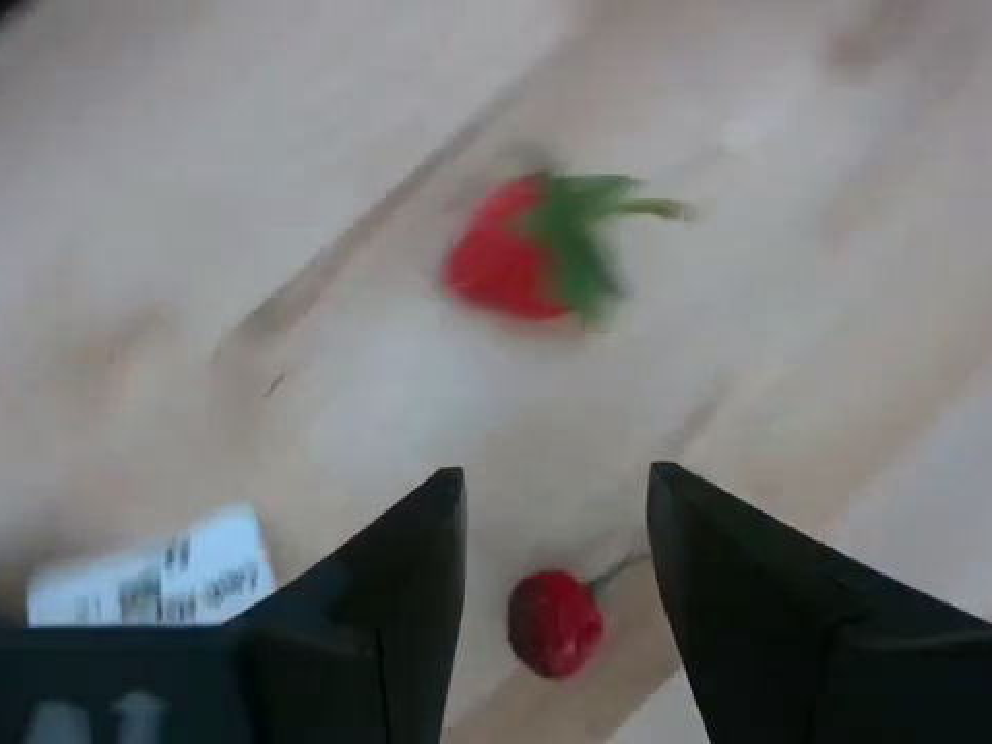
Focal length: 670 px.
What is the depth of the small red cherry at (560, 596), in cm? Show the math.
True span ≈ 2.0 cm
Edges: (525, 577), (604, 620)
Span in the image = sqrt((604 - 525)^2 + (620 - 577)^2) = 90 px
Distance from the camera = focal length * true span / span in the image = 670 * 2.0 / 90 = 14.9 cm
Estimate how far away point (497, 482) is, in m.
0.16
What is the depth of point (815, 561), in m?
0.07
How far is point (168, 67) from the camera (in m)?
0.16
